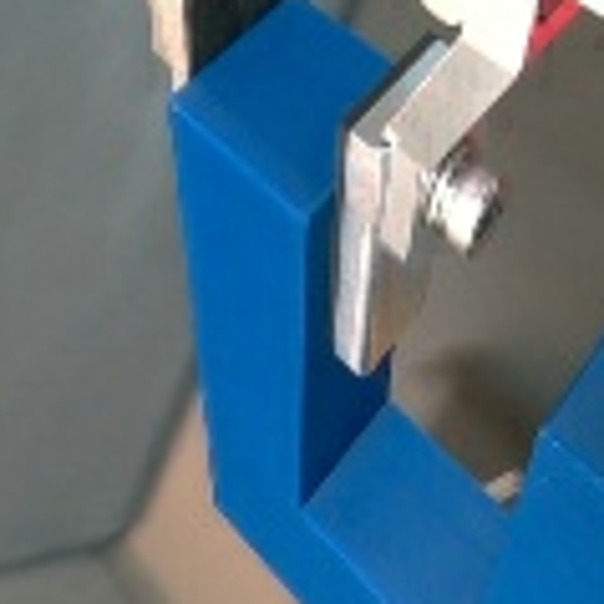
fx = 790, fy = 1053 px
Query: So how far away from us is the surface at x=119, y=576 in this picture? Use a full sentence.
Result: The camera is separated from the surface at x=119, y=576 by 55.1 centimeters.
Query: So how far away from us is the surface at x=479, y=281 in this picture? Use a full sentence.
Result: The camera is separated from the surface at x=479, y=281 by 43.6 centimeters.
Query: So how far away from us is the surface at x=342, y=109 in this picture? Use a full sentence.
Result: The camera is separated from the surface at x=342, y=109 by 13.2 centimeters.
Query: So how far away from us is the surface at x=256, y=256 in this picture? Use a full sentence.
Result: The camera is separated from the surface at x=256, y=256 by 13.5 centimeters.
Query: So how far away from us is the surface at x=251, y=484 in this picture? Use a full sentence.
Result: The camera is separated from the surface at x=251, y=484 by 17.9 centimeters.
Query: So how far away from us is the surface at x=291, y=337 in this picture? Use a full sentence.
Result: The camera is separated from the surface at x=291, y=337 by 13.8 centimeters.
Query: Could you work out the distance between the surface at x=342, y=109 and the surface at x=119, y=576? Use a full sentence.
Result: The direct distance between the surface at x=342, y=109 and the surface at x=119, y=576 works out to 47.3 centimeters.
